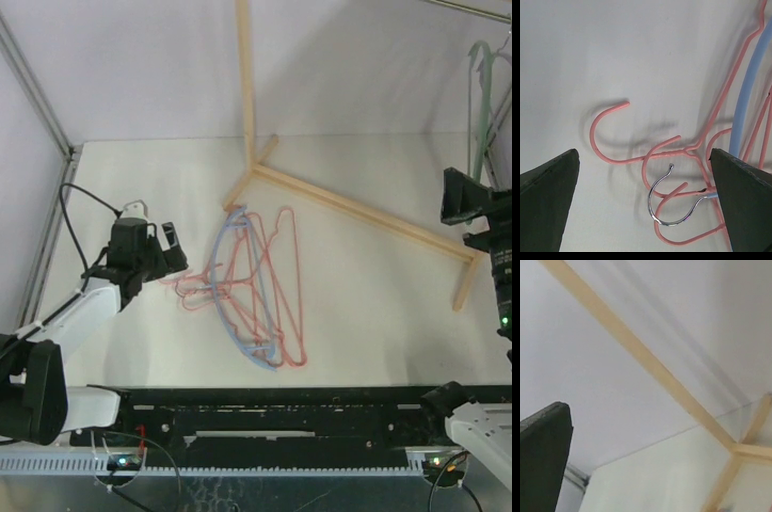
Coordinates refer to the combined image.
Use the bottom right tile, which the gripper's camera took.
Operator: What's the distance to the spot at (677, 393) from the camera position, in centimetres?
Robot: 72.8
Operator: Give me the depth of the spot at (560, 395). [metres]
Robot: 1.014
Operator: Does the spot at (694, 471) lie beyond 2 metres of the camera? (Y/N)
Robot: N.
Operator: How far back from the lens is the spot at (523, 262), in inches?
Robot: 31.0
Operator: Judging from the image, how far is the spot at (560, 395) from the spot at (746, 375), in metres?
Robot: 0.424
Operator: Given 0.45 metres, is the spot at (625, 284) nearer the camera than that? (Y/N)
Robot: N.
